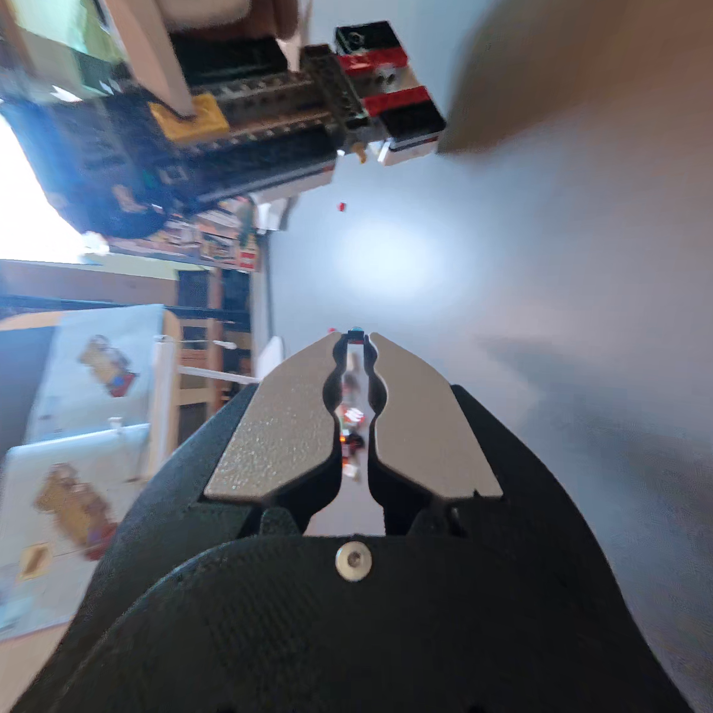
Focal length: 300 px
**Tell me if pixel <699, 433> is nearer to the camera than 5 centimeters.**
no

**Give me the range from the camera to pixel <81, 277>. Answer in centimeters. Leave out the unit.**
395.9

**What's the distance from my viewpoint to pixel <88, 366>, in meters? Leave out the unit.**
0.391

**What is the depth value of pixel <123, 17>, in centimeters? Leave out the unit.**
10.4

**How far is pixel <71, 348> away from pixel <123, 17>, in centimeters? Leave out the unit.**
43.5

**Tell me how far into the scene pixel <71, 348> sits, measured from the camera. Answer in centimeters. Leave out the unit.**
40.0

